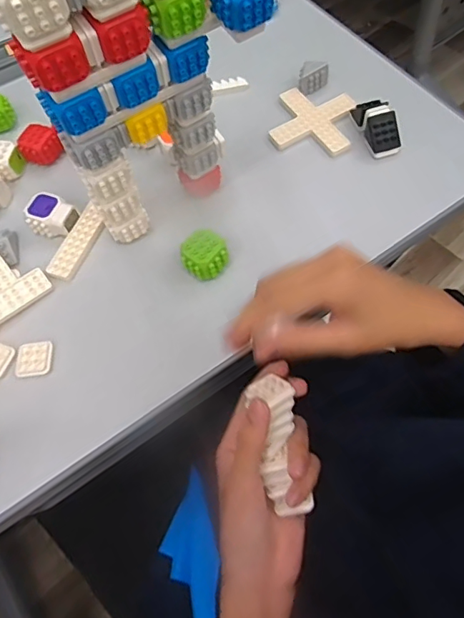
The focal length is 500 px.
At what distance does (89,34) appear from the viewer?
0.866 feet

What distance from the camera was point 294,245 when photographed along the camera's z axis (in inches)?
18.50

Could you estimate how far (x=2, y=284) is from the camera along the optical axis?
0.456 meters

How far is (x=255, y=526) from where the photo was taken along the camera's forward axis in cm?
36.1

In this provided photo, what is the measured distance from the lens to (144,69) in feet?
1.004

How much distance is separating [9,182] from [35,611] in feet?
2.202

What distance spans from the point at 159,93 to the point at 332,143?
8.82 inches

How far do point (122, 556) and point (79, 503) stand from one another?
0.201 feet

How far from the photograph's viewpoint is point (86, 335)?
0.448 meters

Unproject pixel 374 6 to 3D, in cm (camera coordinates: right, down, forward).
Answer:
(53.5, -113.9, 169.0)

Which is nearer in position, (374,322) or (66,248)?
(374,322)

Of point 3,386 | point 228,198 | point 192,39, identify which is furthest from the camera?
point 228,198

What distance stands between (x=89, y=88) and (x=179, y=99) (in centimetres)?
7.5

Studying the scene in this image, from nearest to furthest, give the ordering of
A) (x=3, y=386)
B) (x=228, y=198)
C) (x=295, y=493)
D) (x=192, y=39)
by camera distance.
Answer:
(x=192, y=39)
(x=295, y=493)
(x=3, y=386)
(x=228, y=198)

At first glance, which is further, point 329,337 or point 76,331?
point 76,331

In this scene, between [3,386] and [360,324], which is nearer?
[360,324]

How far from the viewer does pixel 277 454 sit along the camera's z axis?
37.1 cm

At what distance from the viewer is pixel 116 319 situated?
0.454 metres

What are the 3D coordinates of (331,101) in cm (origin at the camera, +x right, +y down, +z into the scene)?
(11.0, -23.1, 51.8)

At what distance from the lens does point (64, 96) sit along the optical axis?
0.962 feet

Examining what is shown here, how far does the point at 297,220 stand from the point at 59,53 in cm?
27.7

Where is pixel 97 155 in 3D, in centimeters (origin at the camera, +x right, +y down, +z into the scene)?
(-9.5, -11.0, 34.7)

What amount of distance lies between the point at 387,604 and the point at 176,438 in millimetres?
262
